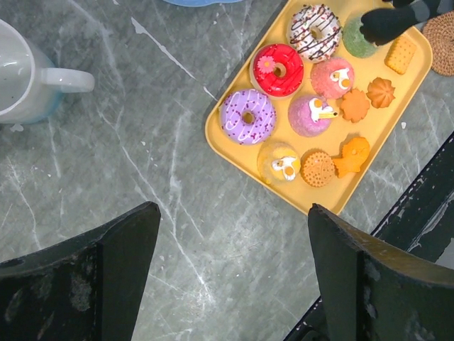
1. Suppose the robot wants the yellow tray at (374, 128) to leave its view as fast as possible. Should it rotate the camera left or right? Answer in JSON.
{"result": "left"}
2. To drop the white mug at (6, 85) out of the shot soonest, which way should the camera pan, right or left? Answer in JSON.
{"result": "right"}
